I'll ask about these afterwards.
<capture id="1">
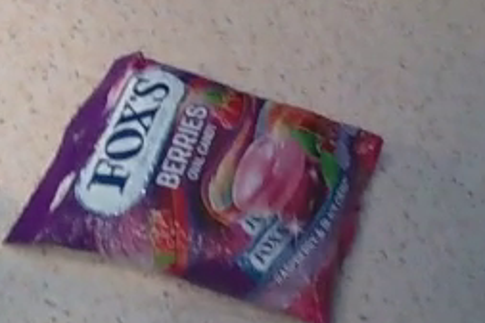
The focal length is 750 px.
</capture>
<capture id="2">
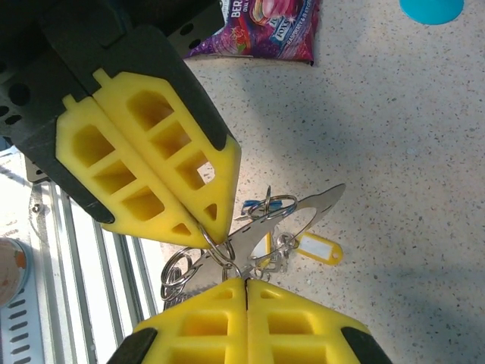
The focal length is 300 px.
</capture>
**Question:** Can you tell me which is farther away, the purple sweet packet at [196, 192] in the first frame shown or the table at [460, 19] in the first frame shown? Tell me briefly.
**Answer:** The table.

